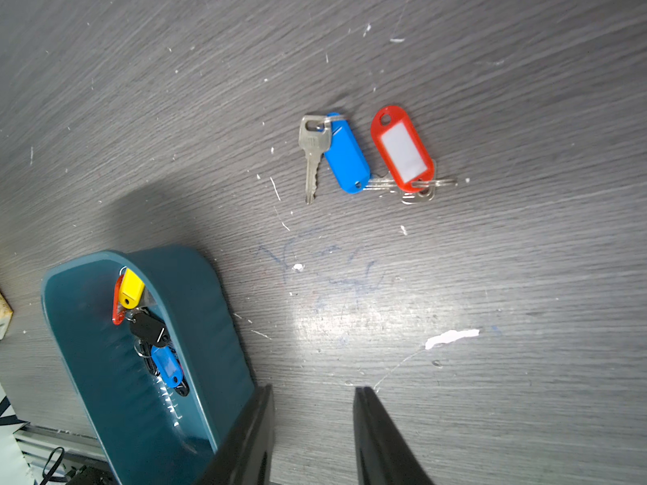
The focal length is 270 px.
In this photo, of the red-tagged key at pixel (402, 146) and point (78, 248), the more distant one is point (78, 248).
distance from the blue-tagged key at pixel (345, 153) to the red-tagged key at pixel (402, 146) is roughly 3.3 centimetres
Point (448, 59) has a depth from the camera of 14.3 centimetres.
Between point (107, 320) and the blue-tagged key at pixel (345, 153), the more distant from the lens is point (107, 320).
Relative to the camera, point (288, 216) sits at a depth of 20.2 centimetres.
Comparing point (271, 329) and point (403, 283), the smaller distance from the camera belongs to point (403, 283).
